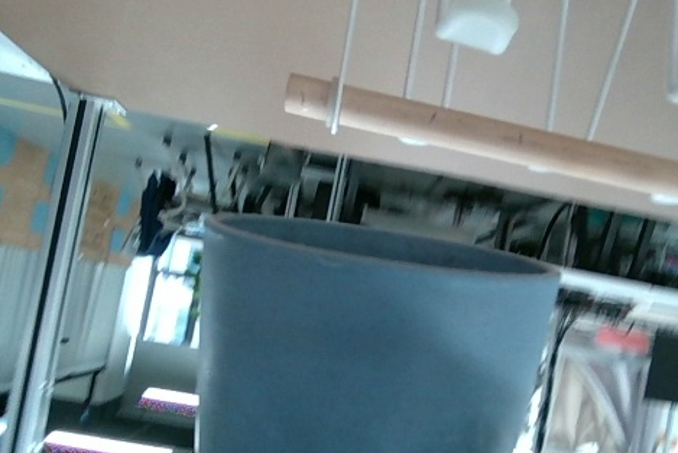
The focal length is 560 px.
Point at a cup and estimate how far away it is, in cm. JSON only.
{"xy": [369, 424], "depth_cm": 9.8}
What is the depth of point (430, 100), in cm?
60.8
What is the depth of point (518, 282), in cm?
10.1
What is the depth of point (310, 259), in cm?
9.1
